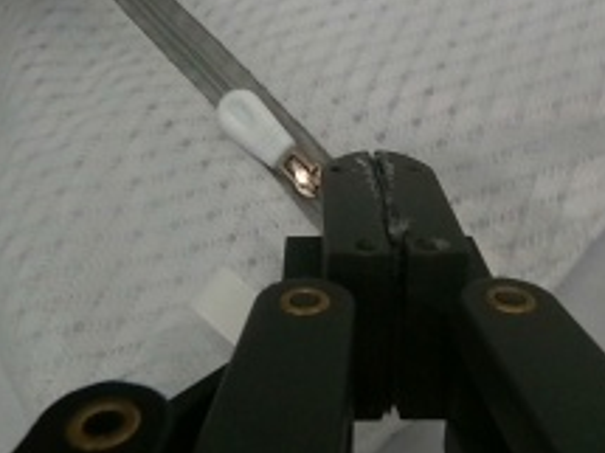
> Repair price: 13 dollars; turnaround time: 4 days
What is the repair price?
The repair price is 13 dollars.
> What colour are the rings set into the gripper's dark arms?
The rings are a brassy gold colour.
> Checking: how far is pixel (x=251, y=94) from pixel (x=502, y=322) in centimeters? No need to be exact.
9
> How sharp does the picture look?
Rather soft and slightly blurry
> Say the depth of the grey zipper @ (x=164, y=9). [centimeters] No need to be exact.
16
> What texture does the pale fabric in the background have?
Rows of small perforations or dimples
